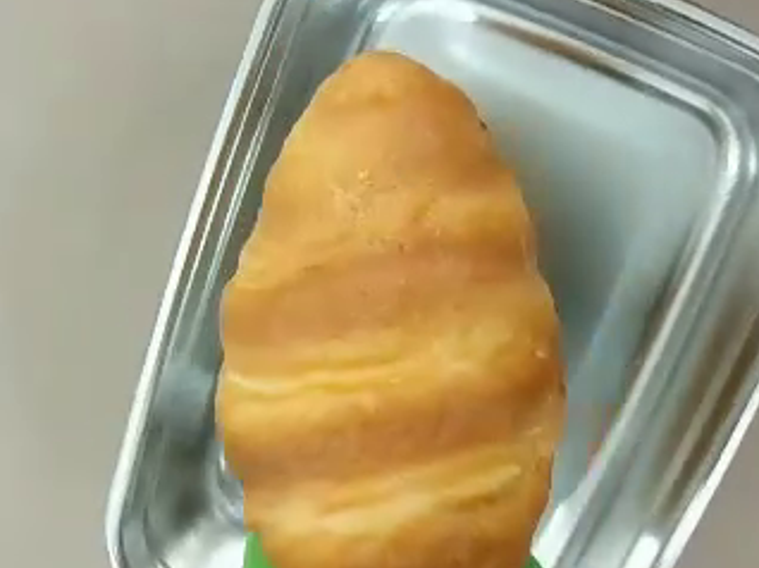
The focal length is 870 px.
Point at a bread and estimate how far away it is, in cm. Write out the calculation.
Position in the image: (392, 392)
Edges: (219, 414), (557, 434)
Span in the image = sqrt((557 - 219)^2 + (434 - 414)^2) = 339 px
Actual span ≈ 4.6 cm
Distance from the camera = focal length * actual span / span in the image = 870 * 4.6 / 339 = 11.8 cm
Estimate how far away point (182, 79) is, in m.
0.235
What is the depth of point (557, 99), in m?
0.215
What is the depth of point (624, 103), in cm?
21.2
